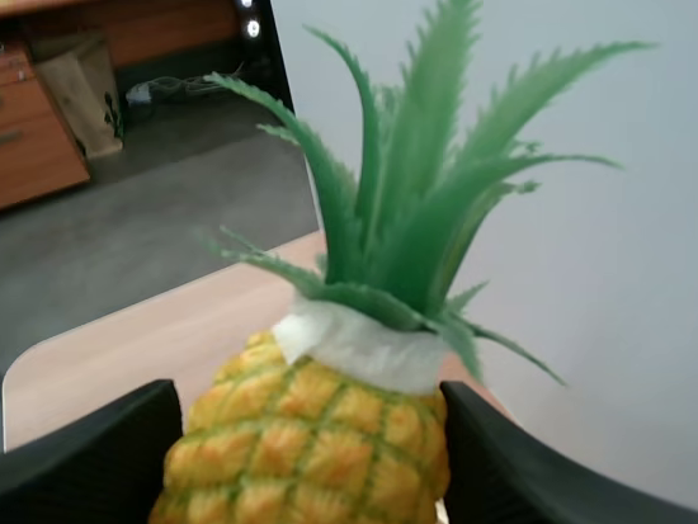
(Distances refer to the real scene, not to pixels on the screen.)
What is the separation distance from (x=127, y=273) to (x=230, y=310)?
1261mm

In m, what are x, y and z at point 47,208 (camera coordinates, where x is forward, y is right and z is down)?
(2.046, -1.236, -0.218)

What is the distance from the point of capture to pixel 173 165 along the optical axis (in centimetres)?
221.4

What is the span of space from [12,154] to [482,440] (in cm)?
226.3

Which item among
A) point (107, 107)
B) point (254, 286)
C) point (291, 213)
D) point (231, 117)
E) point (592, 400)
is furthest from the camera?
point (231, 117)

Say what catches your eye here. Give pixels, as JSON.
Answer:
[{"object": "green crown", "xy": [413, 202]}]

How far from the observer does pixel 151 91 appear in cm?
264.8

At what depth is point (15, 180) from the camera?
1945 millimetres

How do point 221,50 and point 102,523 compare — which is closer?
point 102,523

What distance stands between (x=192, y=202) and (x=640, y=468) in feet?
6.186

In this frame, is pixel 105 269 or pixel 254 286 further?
pixel 105 269

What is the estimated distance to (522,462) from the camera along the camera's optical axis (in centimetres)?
7.5

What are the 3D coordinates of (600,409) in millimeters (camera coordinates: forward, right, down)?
(366, 193, 113)

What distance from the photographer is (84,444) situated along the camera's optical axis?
8.3cm

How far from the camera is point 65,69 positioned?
2.009 m

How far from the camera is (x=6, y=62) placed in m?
1.727

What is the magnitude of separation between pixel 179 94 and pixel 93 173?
0.767 metres

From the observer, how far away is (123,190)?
2.097 m
